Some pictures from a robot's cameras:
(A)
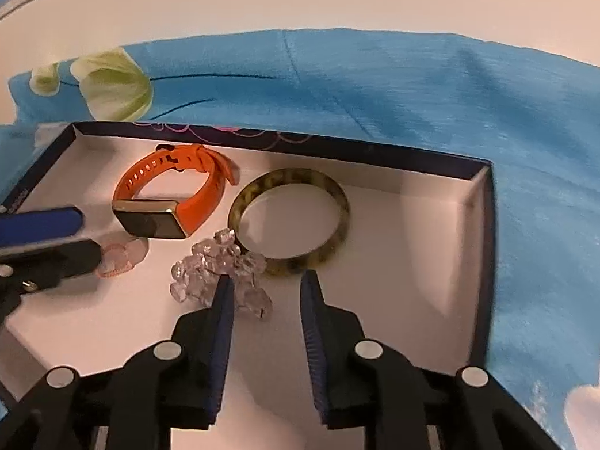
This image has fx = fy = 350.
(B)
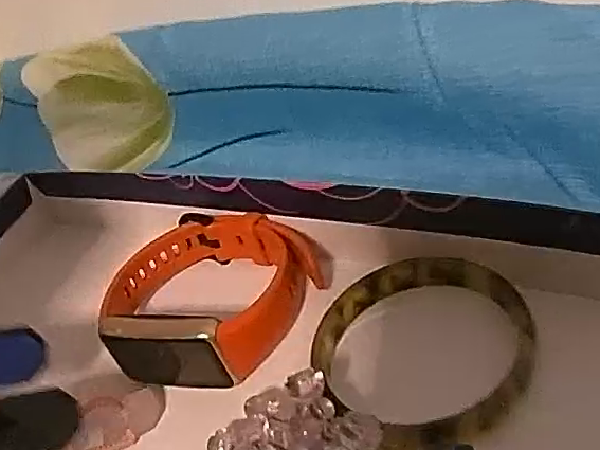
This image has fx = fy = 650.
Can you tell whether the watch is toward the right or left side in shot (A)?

left

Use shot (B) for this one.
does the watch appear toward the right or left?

left

